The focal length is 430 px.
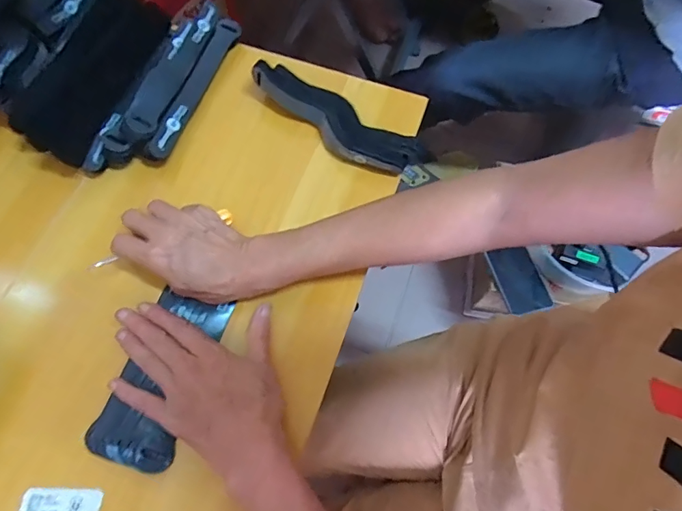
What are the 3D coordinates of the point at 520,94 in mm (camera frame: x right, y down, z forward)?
(297, -267, 719)

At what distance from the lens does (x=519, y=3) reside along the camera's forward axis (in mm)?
1233

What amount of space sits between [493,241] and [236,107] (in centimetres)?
32.1

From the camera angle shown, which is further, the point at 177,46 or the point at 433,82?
the point at 433,82

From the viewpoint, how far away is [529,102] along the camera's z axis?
28.82 inches

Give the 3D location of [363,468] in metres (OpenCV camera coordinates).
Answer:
(0.026, 0.241, 0.491)

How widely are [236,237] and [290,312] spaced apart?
0.281 ft

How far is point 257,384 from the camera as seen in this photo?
0.34 m

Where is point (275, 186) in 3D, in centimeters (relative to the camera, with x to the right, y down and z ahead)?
(-7.6, -7.9, 50.2)

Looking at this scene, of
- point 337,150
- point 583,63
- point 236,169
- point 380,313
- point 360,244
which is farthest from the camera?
point 380,313

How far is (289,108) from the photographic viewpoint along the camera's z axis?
456 millimetres

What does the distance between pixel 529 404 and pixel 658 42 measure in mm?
654

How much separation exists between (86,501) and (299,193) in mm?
346

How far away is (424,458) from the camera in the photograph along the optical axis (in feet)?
1.53

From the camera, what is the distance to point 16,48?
0.44 metres

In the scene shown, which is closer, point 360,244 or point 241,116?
point 360,244

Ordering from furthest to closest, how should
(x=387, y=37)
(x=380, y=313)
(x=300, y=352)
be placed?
(x=387, y=37), (x=380, y=313), (x=300, y=352)

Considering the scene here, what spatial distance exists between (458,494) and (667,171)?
33.1cm

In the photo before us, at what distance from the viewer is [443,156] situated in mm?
1060

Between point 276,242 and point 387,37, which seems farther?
point 387,37

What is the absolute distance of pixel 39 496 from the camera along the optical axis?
32.8 centimetres

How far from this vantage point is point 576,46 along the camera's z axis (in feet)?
2.35

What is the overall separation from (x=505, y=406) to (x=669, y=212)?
219 millimetres
